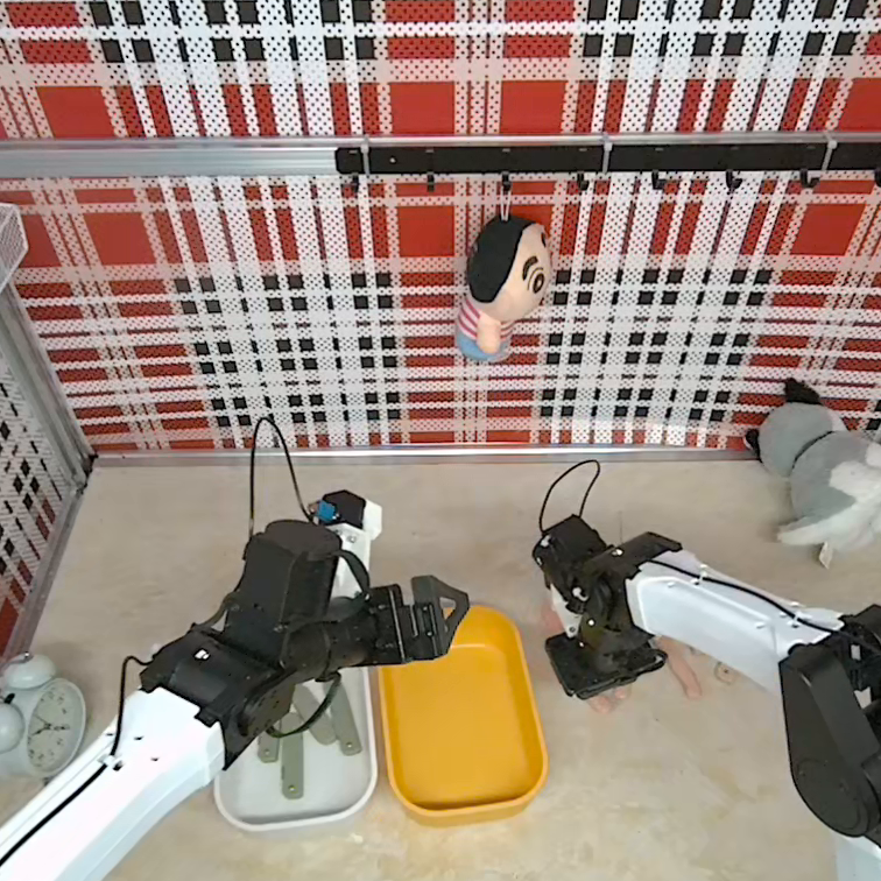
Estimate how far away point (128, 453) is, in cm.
129.1
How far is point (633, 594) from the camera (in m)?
0.704
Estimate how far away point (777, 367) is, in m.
1.182
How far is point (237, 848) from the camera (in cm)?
88.2
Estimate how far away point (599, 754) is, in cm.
94.3
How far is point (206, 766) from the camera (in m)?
0.534
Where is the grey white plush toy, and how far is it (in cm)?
(848, 491), 104.1 cm
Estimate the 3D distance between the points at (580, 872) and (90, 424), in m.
0.905
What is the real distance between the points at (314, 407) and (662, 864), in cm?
76.1
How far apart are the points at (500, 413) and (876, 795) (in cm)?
83.4
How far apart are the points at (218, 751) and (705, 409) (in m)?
0.934
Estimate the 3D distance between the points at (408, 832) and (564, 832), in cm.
16.3
